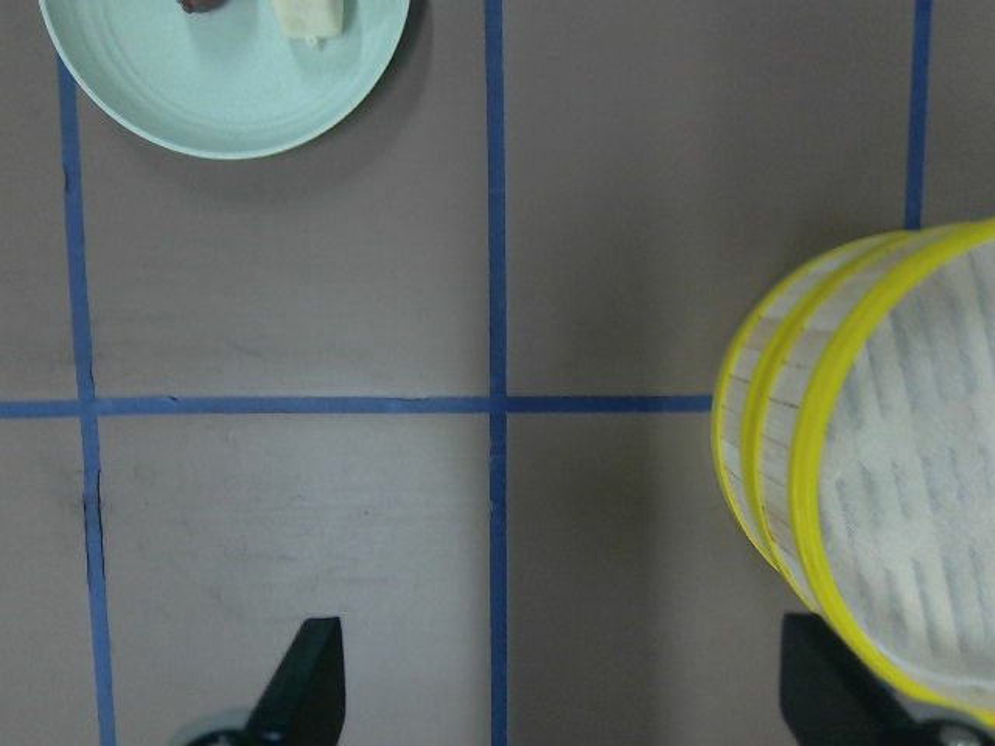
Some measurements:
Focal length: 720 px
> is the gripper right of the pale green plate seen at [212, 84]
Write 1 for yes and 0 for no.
1
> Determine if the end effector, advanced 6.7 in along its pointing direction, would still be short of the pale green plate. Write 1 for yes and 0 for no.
1
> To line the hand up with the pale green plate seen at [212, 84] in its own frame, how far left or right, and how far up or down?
left: 6.9 in, up: 7.6 in
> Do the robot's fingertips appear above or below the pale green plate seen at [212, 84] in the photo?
below
